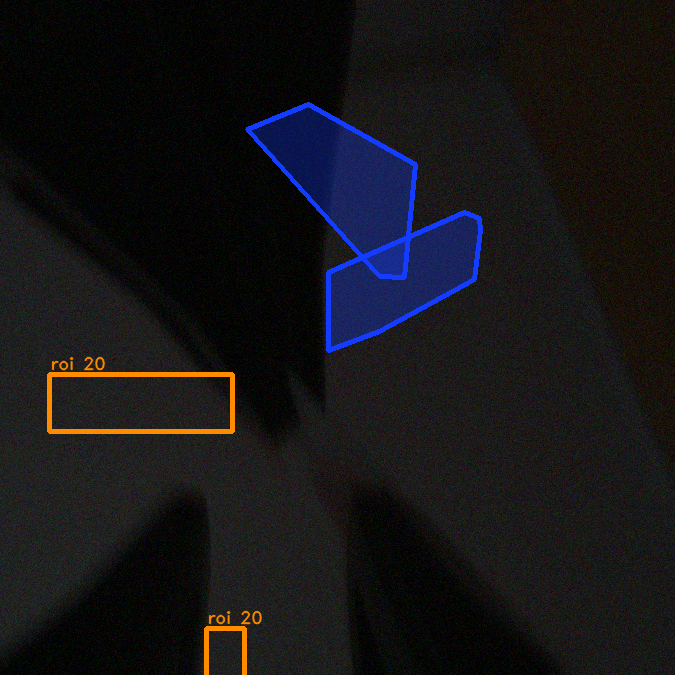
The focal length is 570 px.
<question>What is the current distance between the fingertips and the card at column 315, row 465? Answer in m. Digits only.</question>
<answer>0.015</answer>
